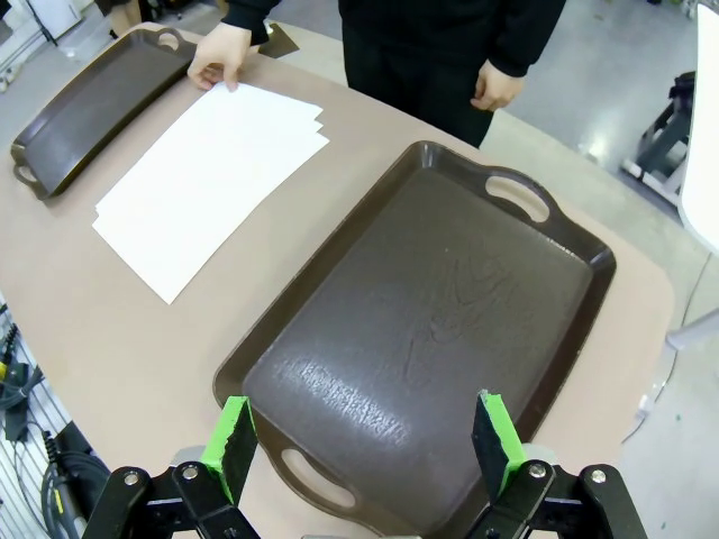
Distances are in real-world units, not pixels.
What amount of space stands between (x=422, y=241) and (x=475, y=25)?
326 millimetres

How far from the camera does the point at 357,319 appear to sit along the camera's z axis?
0.38m

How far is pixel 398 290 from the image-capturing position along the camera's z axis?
0.38 meters

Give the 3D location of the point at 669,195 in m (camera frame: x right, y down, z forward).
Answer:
(1.228, -0.336, 1.219)

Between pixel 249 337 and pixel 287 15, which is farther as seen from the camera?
pixel 287 15

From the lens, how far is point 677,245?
45.68 inches

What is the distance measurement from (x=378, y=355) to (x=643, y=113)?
5.955 feet

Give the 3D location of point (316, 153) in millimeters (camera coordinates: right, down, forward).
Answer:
(-41, -151, 459)

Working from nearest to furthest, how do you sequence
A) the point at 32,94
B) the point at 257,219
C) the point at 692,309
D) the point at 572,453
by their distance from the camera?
the point at 572,453 < the point at 257,219 < the point at 692,309 < the point at 32,94

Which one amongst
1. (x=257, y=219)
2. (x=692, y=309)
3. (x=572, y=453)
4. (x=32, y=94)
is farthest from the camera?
(x=32, y=94)

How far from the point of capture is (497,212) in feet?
1.32

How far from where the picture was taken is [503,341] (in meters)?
0.36

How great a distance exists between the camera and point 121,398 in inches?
14.62

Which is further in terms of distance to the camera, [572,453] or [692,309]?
[692,309]

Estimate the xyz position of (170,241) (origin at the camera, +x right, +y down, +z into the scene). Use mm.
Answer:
(-208, -47, 436)

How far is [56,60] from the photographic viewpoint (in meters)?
1.65

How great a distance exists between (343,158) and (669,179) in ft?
4.79

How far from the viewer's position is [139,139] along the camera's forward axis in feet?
1.68

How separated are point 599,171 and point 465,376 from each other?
4.499 feet

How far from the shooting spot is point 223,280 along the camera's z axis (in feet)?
1.35

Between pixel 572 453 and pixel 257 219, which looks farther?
pixel 257 219

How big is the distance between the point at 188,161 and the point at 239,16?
0.710 ft

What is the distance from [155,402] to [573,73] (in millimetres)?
1987
